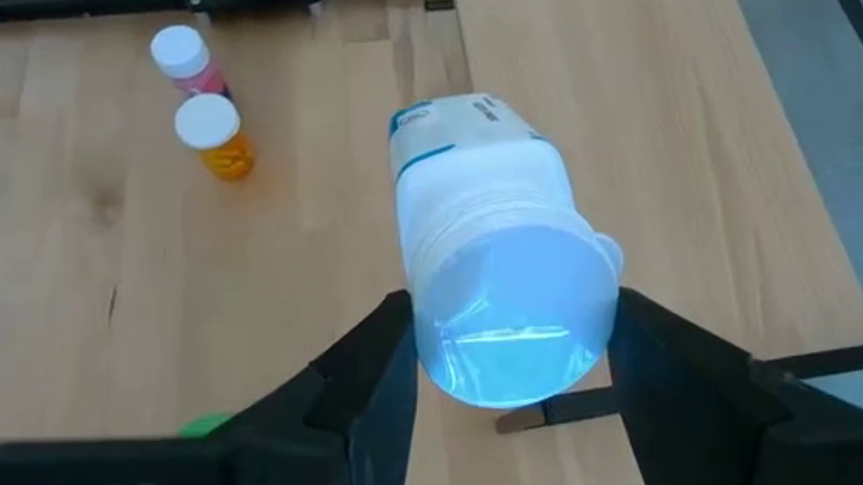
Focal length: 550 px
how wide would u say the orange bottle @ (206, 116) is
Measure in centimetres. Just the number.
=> 4.0
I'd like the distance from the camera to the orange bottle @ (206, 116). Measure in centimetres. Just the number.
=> 41.1
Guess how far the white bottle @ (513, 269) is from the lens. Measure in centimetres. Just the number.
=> 8.9
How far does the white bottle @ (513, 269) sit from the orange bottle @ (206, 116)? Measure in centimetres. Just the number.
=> 39.0
